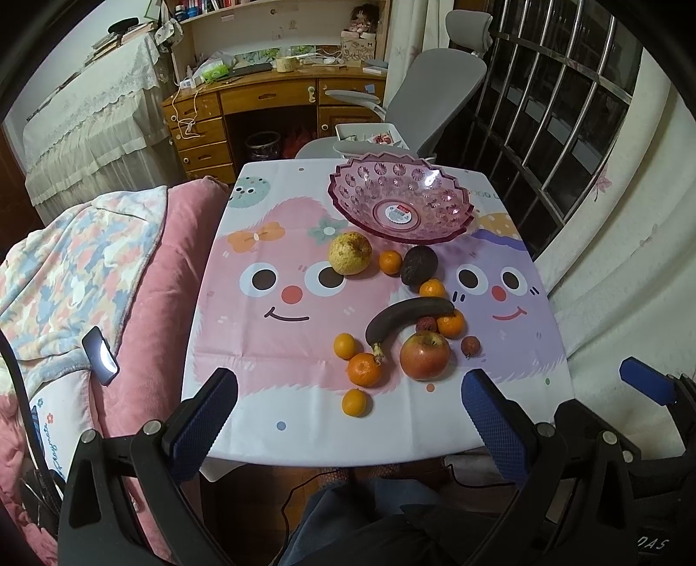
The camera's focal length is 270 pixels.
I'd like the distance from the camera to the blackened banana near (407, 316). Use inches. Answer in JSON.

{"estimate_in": 14.9}

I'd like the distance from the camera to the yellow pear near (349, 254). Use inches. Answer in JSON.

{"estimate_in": 15.6}

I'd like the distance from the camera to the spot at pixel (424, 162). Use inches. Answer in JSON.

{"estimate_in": 20.5}

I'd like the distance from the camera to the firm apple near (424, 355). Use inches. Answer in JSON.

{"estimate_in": 12.7}

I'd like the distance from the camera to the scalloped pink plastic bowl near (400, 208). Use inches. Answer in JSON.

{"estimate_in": 20.8}

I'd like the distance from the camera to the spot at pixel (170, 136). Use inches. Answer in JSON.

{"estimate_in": 43.3}

